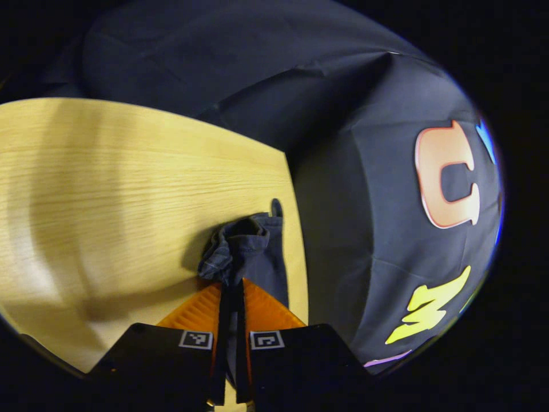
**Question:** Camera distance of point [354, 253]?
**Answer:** 0.410 metres

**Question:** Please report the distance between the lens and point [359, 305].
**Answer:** 0.422 metres

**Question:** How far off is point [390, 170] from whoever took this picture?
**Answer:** 0.348 metres

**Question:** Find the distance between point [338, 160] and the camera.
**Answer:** 0.390 metres

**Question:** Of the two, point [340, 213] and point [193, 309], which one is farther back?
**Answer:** point [340, 213]

